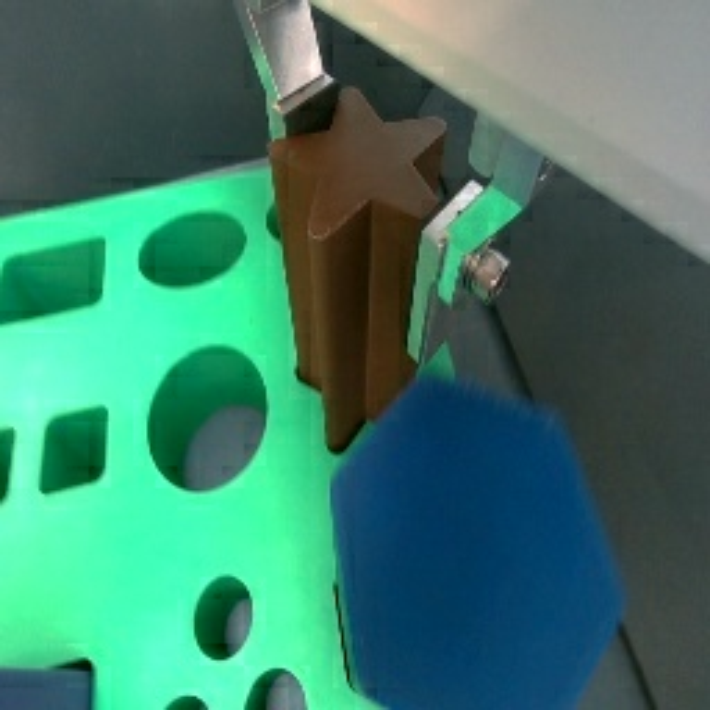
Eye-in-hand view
Distance, the blue hexagonal column at (470, 569) to the board at (112, 361)? Round it. about 19 cm
Distance, the point at (178, 26) to the point at (636, 630)? Round it. about 35 cm
Distance, the point at (54, 262) to the point at (123, 436)? Round it. about 10 cm
Distance, the point at (245, 594) to the point at (392, 434)? Round it. about 15 cm
Depth estimate for the board at (112, 361), please. Round it. about 20 cm
Say which is more distant from the camera: the blue hexagonal column at (470, 569) or the point at (245, 594). the point at (245, 594)
Relative to the camera, is the point at (636, 630) nearer than the point at (392, 434)? Answer yes or no. no
Please tell me the depth of the point at (123, 436) as seen from the camera. Round it. about 19 cm
